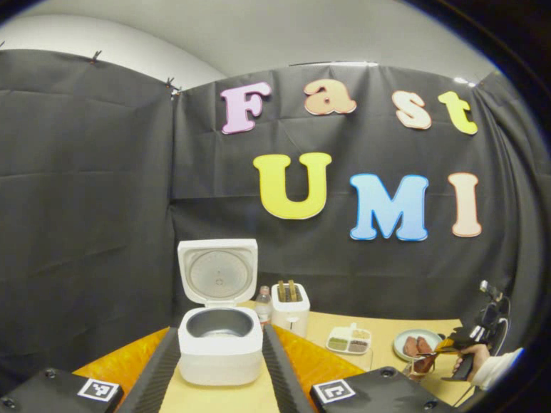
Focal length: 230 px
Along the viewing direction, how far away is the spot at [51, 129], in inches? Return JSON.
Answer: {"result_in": 21.0}
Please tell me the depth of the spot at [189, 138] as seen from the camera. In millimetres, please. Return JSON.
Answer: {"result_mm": 1281}
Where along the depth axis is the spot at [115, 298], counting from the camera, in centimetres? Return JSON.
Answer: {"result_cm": 81.5}
